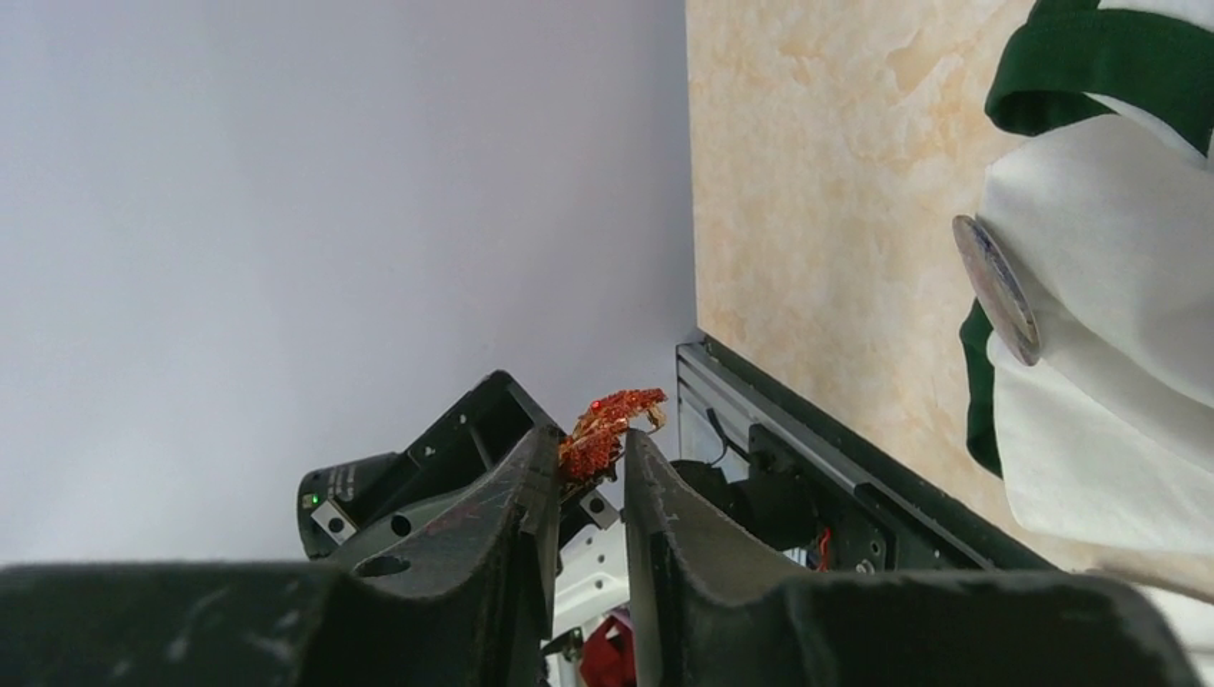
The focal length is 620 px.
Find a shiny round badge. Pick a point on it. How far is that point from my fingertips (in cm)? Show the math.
Where the fingertips would meet: at (590, 433), depth ~ 14.9 cm
Shiny round badge: at (992, 278), depth ~ 15.1 cm
Ahead = object depth - fingertip depth = 15.1 - 14.9 = 0.2 cm
Right of the fingertips ~ 9.9 cm
Down from the fingertips ~ -3.8 cm
Distance = sqrt(ahead**2 + right**2 + down**2) = sqrt(0.2**2 + 9.9**2 + (-3.8)**2) = 10.6 cm
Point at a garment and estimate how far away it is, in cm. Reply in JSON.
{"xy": [1101, 57], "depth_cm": 20.5}
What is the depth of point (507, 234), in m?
0.691
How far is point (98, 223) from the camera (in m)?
0.585
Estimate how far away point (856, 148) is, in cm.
39.7
